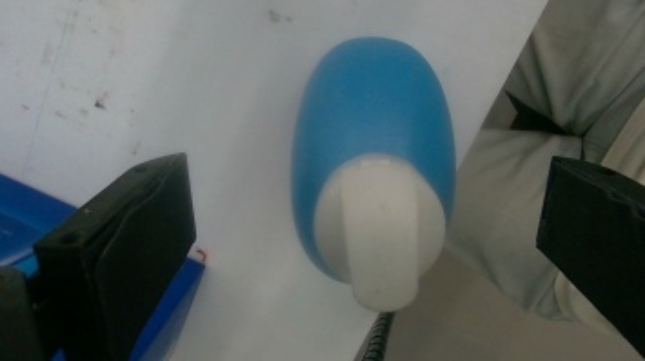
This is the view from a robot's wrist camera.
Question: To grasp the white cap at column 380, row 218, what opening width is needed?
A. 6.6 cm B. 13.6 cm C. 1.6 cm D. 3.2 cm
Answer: D.

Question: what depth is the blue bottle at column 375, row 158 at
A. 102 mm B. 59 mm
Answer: A.

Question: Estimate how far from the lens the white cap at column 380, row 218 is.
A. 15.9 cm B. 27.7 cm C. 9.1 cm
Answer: C.

